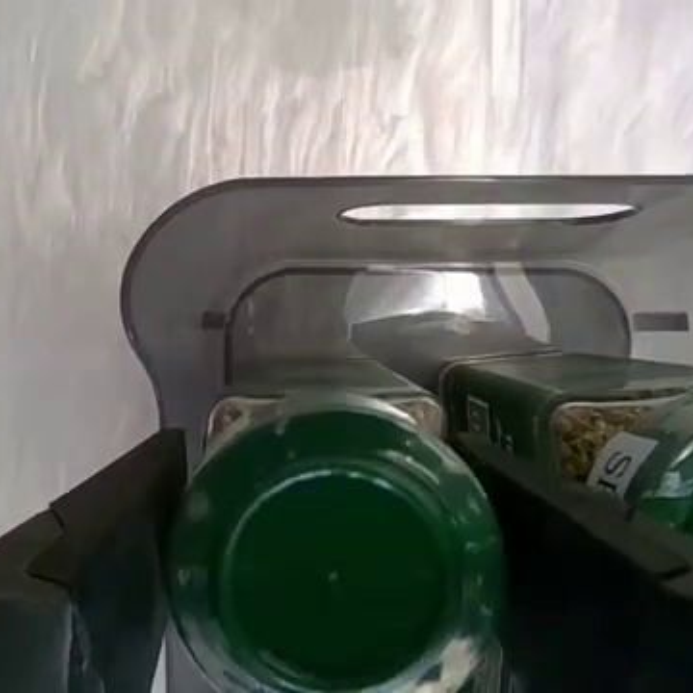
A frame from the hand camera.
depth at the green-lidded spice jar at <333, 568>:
7.8 cm
